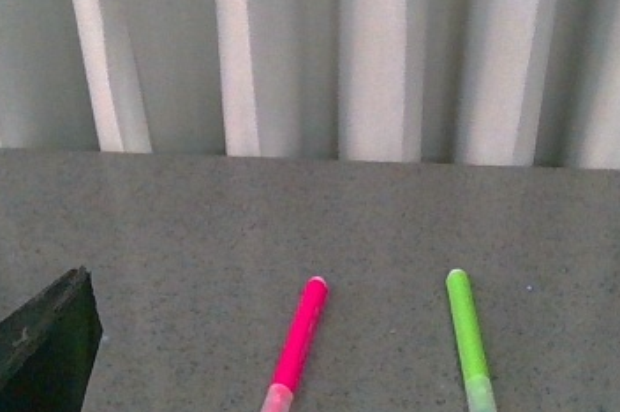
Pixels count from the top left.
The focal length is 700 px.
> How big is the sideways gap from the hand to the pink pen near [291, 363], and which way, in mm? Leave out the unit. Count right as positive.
-25
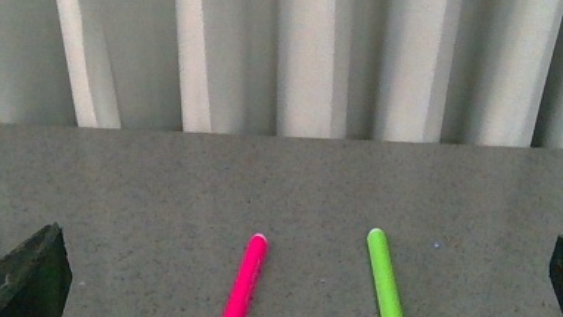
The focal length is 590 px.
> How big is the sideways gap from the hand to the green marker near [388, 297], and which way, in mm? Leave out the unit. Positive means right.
91
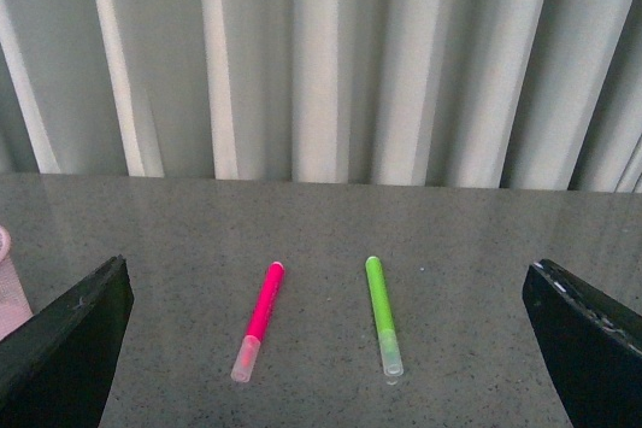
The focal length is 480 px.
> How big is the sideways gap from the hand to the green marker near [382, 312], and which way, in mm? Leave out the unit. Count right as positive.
83
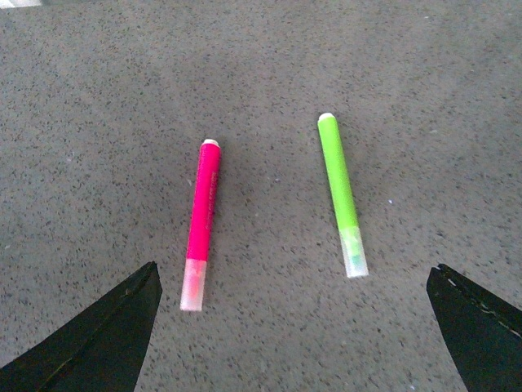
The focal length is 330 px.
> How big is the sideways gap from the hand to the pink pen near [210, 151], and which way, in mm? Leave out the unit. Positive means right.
-48
